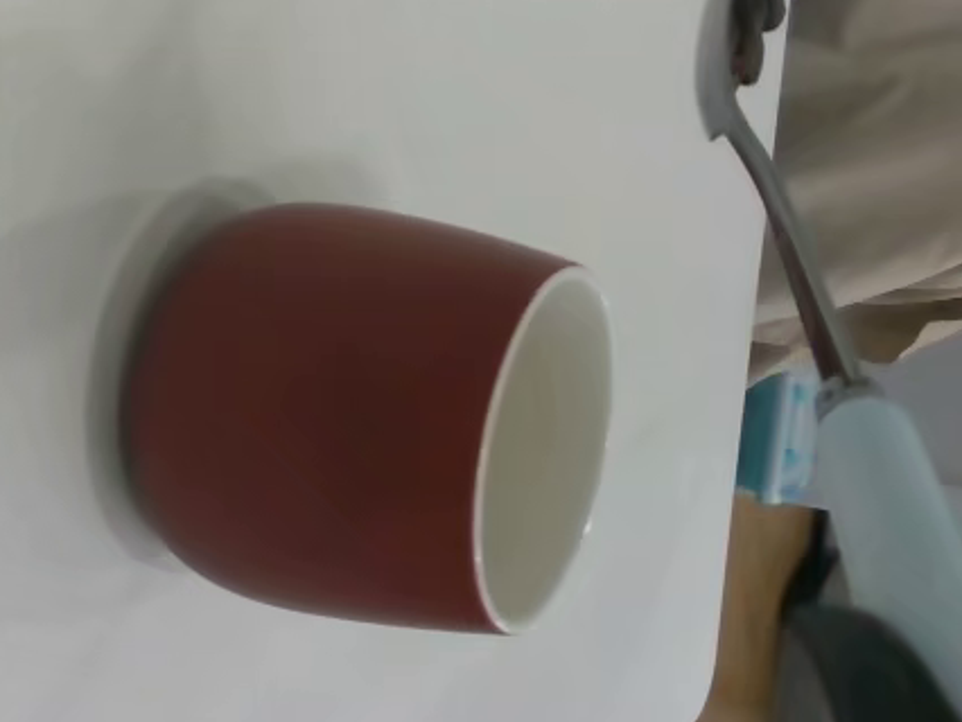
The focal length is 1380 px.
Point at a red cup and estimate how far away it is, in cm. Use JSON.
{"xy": [319, 423], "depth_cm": 27.8}
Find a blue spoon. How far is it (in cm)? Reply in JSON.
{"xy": [902, 538], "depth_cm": 12.0}
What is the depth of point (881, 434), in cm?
13.2
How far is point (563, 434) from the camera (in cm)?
33.6
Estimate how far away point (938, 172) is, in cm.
110.5
